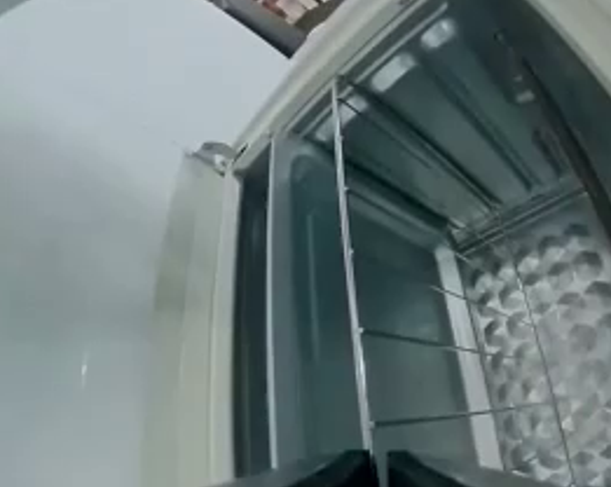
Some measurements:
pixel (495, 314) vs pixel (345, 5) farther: pixel (495, 314)
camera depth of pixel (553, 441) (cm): 21.9
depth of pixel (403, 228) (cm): 30.1
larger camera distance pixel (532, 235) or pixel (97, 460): pixel (532, 235)
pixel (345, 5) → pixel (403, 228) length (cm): 18.2
